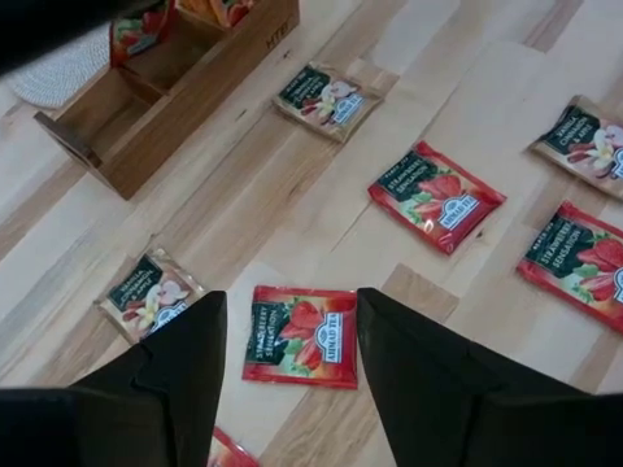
**Question:** From the camera's view, to which side is the gripper displaced from the red tea sachet at (588,263), right or left? Return JSON.
**Answer:** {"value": "left"}

**Question:** Suppose I mirror this picture across its horizontal axis. Would the wooden tray at (144,134) then appear on the left or right? Return JSON.
**Answer:** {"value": "left"}

**Question:** Poking the wooden tray at (144,134) so it moves toward the image's vertical centre line: right or left side? Return JSON.
**Answer:** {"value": "left"}

